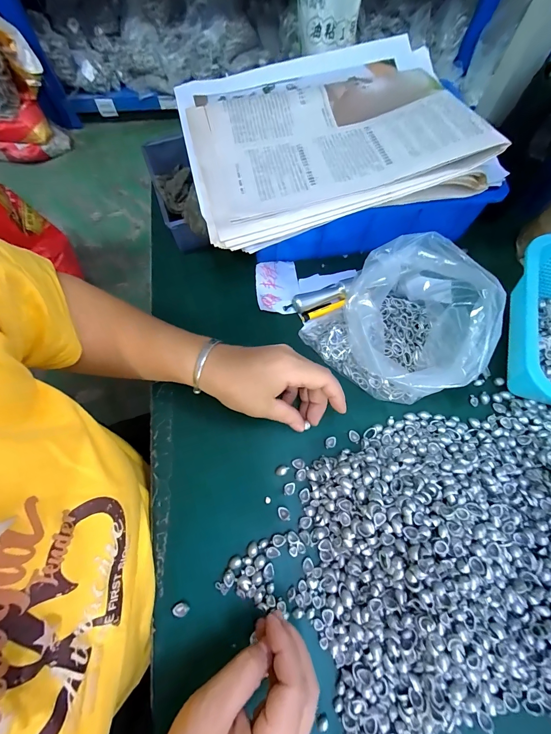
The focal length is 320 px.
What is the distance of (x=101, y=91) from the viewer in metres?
1.492

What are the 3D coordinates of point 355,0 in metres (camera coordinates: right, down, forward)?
(0.252, -1.154, 0.994)

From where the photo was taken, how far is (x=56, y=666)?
6.72 inches

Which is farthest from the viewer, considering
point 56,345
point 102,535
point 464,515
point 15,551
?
point 464,515

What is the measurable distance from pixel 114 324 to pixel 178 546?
0.692 feet

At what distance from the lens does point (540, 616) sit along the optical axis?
26.1 centimetres

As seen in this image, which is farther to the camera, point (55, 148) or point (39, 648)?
point (55, 148)

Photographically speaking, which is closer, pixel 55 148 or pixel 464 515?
pixel 464 515

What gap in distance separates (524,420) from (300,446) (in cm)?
23.4

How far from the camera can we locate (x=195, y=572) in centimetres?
28.3

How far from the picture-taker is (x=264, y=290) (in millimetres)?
387

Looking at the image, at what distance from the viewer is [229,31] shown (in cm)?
128.5

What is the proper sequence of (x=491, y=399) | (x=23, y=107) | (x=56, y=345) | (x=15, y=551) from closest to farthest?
(x=15, y=551), (x=56, y=345), (x=491, y=399), (x=23, y=107)

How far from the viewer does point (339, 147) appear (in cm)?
33.3

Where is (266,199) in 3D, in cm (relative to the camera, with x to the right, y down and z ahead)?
(-0.9, -16.4, 31.0)

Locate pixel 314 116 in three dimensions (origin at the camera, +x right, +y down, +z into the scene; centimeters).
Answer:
(4.3, -27.8, 35.0)

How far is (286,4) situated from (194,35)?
39.0 centimetres

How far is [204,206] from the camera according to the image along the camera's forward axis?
0.323 m

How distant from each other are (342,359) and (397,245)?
127 millimetres

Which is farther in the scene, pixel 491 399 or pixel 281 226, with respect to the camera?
pixel 491 399

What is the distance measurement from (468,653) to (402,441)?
0.166m

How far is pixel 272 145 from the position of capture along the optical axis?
34.1 cm

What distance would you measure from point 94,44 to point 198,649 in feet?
7.274
